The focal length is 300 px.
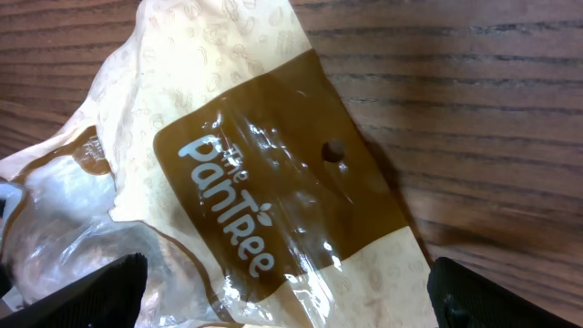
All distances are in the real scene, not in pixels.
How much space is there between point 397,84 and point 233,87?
0.05 meters

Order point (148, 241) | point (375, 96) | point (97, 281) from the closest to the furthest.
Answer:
point (97, 281) → point (375, 96) → point (148, 241)

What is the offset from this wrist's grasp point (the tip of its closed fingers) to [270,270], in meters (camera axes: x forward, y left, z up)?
(0.018, 0.007, -0.006)

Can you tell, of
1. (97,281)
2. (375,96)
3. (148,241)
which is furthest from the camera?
(148,241)

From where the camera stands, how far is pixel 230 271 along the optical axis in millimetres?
115

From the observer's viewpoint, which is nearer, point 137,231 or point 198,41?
point 198,41

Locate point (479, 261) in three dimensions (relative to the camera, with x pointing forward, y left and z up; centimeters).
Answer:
(10.1, -6.6, -3.4)

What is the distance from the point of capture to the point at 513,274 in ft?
0.32

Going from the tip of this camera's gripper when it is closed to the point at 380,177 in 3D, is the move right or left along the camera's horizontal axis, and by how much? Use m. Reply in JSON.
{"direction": "right", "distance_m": 0.032}

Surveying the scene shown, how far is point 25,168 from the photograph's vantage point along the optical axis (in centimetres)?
14.5

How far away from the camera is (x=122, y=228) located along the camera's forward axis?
0.13m

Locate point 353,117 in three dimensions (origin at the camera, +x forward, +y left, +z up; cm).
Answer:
(10.1, -2.2, 1.5)

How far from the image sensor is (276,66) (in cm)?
10.1

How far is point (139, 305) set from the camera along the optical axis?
9.3cm

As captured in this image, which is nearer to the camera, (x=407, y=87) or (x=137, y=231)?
(x=407, y=87)

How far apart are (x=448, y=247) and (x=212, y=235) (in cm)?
8.6

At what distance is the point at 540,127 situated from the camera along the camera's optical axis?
0.08 metres

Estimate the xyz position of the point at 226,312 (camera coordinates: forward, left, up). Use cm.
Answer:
(12.0, 2.5, -6.1)

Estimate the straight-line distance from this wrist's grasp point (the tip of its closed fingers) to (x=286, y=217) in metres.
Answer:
0.02

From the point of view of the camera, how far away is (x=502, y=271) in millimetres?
100

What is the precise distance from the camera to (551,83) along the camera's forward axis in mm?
80

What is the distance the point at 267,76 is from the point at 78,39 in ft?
0.31

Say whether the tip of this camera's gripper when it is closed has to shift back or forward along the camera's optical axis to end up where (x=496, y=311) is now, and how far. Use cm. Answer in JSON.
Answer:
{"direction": "back", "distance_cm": 3.0}

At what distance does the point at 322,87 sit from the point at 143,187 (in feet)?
0.26

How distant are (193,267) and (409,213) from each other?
87 mm

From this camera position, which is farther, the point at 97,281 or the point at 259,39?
the point at 259,39

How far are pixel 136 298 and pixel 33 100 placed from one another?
0.13 m
